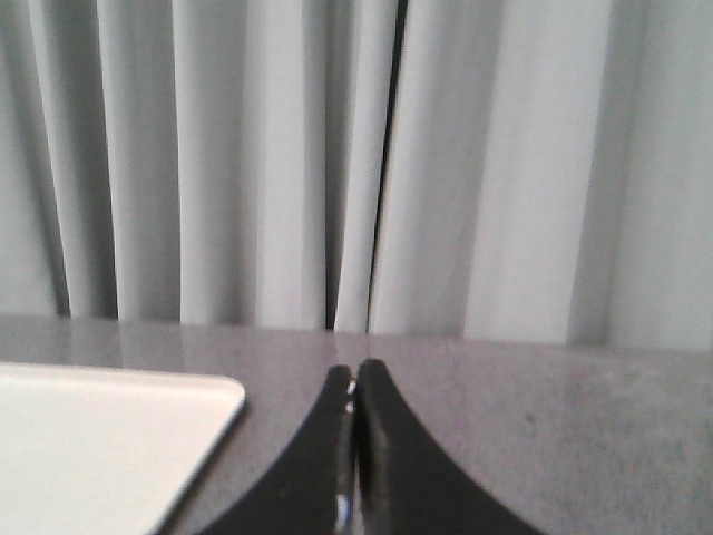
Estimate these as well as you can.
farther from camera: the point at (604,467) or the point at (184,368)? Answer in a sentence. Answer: Given the point at (604,467) and the point at (184,368), the farther one from the lens is the point at (184,368).
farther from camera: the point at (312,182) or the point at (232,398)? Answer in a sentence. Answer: Given the point at (312,182) and the point at (232,398), the farther one from the lens is the point at (312,182).
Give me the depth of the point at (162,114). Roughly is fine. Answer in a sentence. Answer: The depth of the point at (162,114) is 70 cm.
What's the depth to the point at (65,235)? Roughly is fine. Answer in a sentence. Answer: The distance between the camera and the point at (65,235) comes out to 71 cm.
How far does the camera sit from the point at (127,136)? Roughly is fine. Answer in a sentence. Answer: The point at (127,136) has a depth from the camera of 69 cm.
